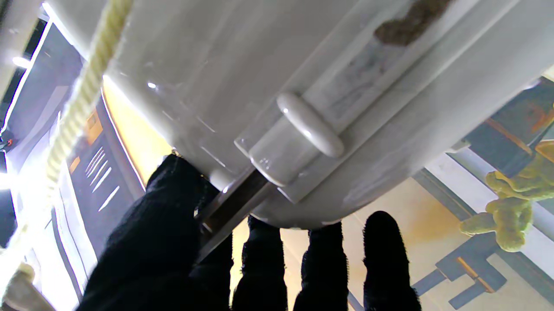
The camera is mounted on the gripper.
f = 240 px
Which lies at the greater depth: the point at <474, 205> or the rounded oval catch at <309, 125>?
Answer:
the point at <474, 205>
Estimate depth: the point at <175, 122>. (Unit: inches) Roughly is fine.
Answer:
3 inches
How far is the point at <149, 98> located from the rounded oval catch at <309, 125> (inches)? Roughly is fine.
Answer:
2 inches
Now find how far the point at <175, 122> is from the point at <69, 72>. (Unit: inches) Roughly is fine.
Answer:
36 inches
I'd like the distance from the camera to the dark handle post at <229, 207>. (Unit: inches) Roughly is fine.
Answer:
3 inches
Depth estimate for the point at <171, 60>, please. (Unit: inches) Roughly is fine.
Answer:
3 inches
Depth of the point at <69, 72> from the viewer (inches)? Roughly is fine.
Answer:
28 inches
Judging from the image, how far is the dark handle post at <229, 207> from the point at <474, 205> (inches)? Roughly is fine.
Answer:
11 inches
